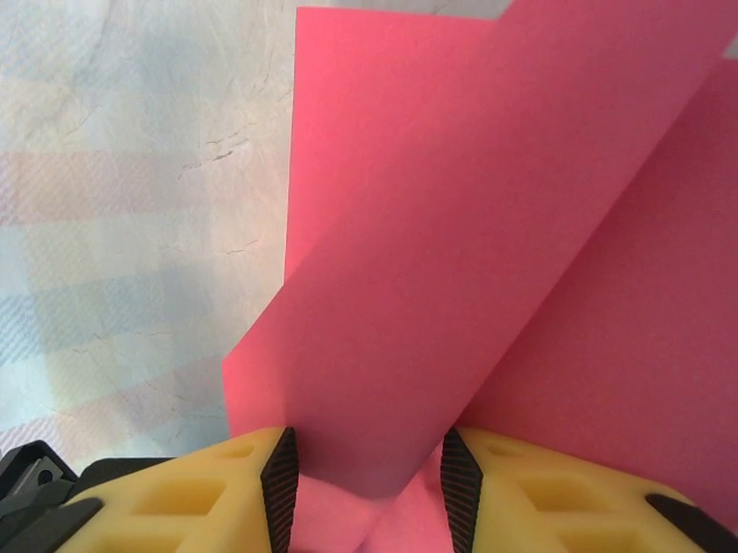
Give me the range from the camera to the paper seen at (461, 232).
1) 14.1 cm
2) 6.9 cm
3) 4.8 cm
4) 9.9 cm
-> 2
Depth estimate for point (272, 495), please.
1) 4.7 cm
2) 7.4 cm
-> 2
Where along the depth axis is point (517, 437), counting from the camera?
1) 8.2 cm
2) 4.3 cm
3) 1.2 cm
4) 2.3 cm
-> 1
what is distance of point (626, 447) to the camera
1) 4.2 cm
2) 7.0 cm
3) 11.7 cm
-> 2
What depth would a depth sensor at the camera report for point (525, 448)?
1) 15.1 cm
2) 7.6 cm
3) 3.8 cm
4) 30.1 cm
-> 2
Measure how far point (632, 104) and the paper seen at (461, 232) are from each other.
1) 2.7 cm
2) 1.4 cm
3) 5.2 cm
4) 0.7 cm
-> 1
